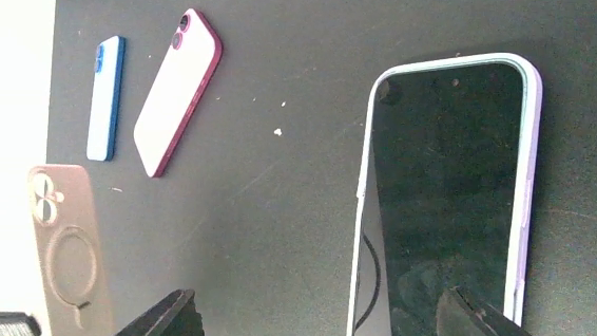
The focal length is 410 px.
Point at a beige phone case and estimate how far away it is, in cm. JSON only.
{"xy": [60, 189], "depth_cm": 28.3}
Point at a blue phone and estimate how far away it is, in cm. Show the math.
Location: (112, 50)
Edge pixels: (99, 159), (111, 37)
Span in pixels = sqrt((111 - 99)**2 + (159 - 37)**2) = 123 px
Real span ~ 14.4 cm
Depth = focal length * real span / span in pixels = 410 * 14.4 / 123 = 48.0 cm
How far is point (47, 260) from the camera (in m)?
0.267
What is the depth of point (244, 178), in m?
0.286
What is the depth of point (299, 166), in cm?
24.8
